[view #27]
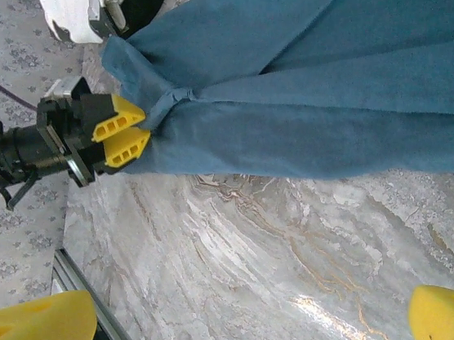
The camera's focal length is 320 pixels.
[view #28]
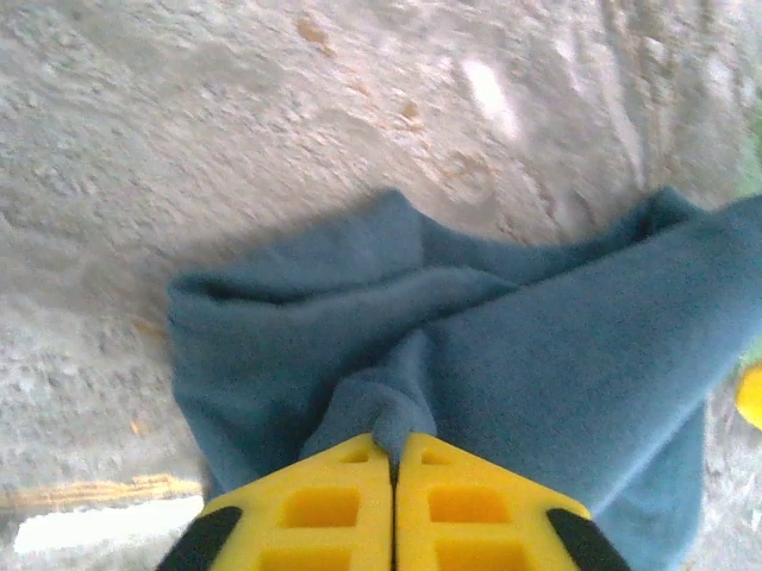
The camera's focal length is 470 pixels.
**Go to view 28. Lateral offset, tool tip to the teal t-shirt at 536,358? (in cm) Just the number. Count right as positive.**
4.2

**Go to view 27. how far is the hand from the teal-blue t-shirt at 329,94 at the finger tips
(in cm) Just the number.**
15.4

